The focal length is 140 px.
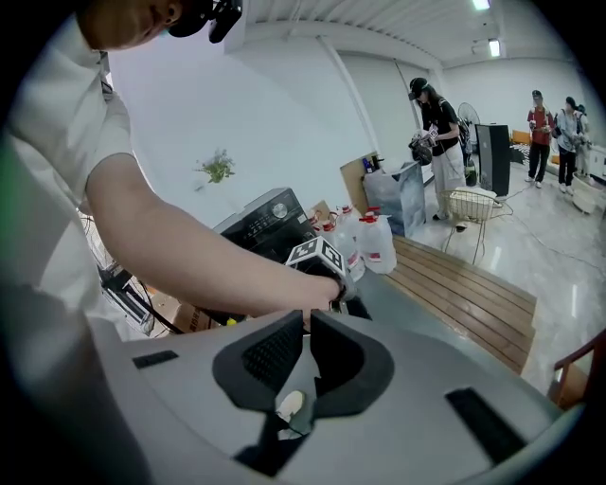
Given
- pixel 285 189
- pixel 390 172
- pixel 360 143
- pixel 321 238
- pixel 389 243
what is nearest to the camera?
pixel 321 238

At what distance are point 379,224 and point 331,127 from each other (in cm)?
114.9

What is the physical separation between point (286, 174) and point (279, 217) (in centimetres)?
82.1

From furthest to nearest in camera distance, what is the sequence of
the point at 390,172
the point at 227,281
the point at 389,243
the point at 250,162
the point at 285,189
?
the point at 390,172 → the point at 250,162 → the point at 389,243 → the point at 285,189 → the point at 227,281

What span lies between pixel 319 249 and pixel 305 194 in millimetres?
1259

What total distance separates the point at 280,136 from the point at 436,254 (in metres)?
1.796

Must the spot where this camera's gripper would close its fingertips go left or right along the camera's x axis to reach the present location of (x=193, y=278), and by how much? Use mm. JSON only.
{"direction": "left", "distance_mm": 103}

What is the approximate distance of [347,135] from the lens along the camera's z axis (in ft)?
4.434

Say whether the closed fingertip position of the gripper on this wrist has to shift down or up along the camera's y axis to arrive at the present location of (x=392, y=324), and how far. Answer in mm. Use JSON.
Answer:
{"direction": "down", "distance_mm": 428}

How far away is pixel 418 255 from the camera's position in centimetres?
112.0

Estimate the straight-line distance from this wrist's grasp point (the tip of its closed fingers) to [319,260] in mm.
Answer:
123

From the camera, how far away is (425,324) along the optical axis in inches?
23.53

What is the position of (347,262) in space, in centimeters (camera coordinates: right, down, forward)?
(28.6, 14.3, 95.9)

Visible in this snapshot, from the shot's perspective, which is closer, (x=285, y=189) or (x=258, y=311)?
(x=258, y=311)

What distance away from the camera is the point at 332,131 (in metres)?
1.278

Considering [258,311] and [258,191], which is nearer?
[258,311]

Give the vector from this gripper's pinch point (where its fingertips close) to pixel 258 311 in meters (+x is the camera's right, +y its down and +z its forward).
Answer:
(-0.047, 0.026, 0.044)

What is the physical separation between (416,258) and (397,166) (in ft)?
3.385

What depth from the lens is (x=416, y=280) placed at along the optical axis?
92.0 centimetres

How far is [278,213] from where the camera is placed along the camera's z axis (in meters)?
0.621

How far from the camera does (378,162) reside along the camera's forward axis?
148.1 cm

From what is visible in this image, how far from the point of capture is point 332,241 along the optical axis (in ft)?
2.926

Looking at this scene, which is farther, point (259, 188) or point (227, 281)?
point (259, 188)

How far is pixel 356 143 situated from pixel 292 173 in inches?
34.39

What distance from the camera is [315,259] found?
223 millimetres

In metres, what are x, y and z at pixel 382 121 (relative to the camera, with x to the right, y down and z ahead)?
(1.115, -1.775, 1.600)

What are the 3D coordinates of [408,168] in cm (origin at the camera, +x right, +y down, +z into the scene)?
(99.6, -72.2, 113.5)
